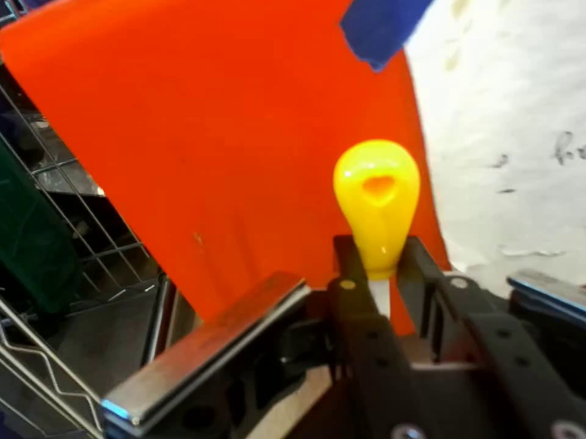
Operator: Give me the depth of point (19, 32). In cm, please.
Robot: 17.6 cm.
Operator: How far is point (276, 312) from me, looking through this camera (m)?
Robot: 0.113 m.
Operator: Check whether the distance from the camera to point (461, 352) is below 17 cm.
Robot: Yes.
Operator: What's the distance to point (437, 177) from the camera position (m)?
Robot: 0.215 m.
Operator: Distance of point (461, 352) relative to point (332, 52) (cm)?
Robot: 12.8 cm.
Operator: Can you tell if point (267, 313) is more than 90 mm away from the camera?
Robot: Yes.
